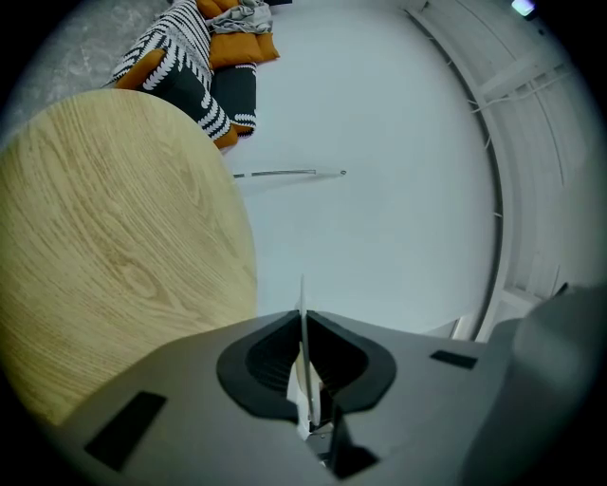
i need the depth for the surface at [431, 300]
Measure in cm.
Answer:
81.5 centimetres
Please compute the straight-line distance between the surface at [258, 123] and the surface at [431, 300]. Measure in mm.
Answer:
1695 millimetres
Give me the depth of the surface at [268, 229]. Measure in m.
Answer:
0.792 metres
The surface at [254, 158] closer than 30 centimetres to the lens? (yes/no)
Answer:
no
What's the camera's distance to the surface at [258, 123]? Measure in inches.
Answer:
27.6 inches
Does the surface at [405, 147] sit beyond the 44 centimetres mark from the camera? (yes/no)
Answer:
yes
